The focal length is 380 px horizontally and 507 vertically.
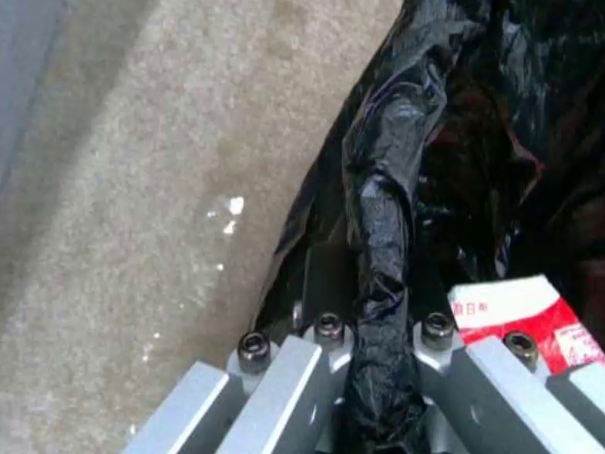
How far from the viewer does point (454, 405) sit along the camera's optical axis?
8.4 centimetres

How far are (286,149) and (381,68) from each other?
0.303m

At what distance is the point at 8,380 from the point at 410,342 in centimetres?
34.5

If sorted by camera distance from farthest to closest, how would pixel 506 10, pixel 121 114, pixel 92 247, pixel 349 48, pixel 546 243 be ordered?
1. pixel 349 48
2. pixel 121 114
3. pixel 92 247
4. pixel 546 243
5. pixel 506 10

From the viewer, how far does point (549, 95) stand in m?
0.184

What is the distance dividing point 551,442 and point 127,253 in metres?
0.359

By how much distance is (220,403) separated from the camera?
0.081 m

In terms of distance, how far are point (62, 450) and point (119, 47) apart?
29.5cm

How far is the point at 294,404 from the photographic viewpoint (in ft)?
0.242

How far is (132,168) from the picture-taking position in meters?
0.382

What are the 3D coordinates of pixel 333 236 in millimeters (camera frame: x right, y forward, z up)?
(10, 124, -2)

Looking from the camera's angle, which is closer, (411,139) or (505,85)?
(411,139)

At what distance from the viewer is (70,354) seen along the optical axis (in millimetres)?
325

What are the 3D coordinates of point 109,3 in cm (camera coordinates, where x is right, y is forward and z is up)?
(-21.0, 42.9, 18.4)

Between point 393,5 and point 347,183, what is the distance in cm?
48.9

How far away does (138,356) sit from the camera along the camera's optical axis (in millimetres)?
335

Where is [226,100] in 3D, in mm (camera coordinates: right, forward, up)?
(-84, 426, 105)

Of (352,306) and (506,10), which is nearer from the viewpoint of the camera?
(352,306)

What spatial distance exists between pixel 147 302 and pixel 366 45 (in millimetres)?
353

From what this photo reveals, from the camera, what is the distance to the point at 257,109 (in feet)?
1.416

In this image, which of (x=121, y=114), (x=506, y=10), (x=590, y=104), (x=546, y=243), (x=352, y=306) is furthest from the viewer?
(x=121, y=114)

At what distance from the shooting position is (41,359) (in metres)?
0.320

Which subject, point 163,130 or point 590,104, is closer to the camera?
point 590,104
